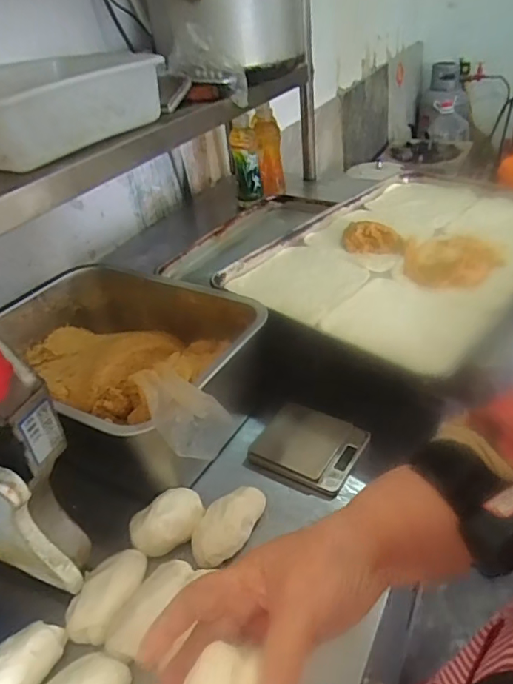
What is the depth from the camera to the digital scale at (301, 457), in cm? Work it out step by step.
Edges: (265, 426), (353, 467)
True size across the line of sight ≈ 12.4 cm
Size in the image = sqrt((353 - 265)^2 + (467 - 426)^2) = 97 px
Focal length ≈ 510 px
Depth = focal length * true size / size in the image = 510 * 12.4 / 97 = 65.2 cm
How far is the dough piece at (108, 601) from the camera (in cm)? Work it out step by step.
Edges: (134, 549), (74, 643)
True size across the line of sight ≈ 10.8 cm
Size in the image = sqrt((134 - 74)^2 + (643 - 549)^2) = 112 px
Depth = focal length * true size / size in the image = 510 * 10.8 / 112 = 49.2 cm
